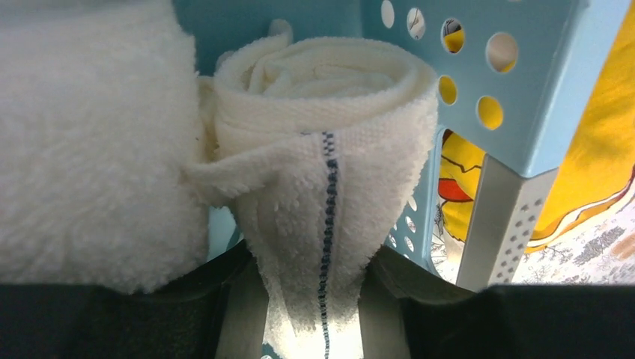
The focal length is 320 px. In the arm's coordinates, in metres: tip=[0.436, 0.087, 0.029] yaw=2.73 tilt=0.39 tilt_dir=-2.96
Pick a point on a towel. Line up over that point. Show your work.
Towel: at (323, 120)
Going straight down, the gripper lands at: (313, 224)
Gap right in the picture: about -0.009 m (as if seen from straight overhead; perspective puts the point's pixel right of the landing spot)
Gap up in the picture: about 0.073 m
Picture right, in the arm's axes = (cos(yaw), sin(yaw)) = (cos(2.73), sin(2.73)) = (-0.916, 0.400)
Picture up, in the arm's axes = (-sin(yaw), cos(yaw)) = (-0.400, -0.916)
Move = gap right * picture right + gap up * picture up = -0.009 * (-0.916, 0.400) + 0.073 * (-0.400, -0.916) = (-0.021, -0.070) m
New position = tip + move = (0.436, 0.087) + (-0.021, -0.070) = (0.415, 0.017) m
Distance to move = sqrt((-0.021)^2 + (-0.070)^2) = 0.073 m
Lined up before moving (within 0.02 m)? 0.073 >= 0.02, so no
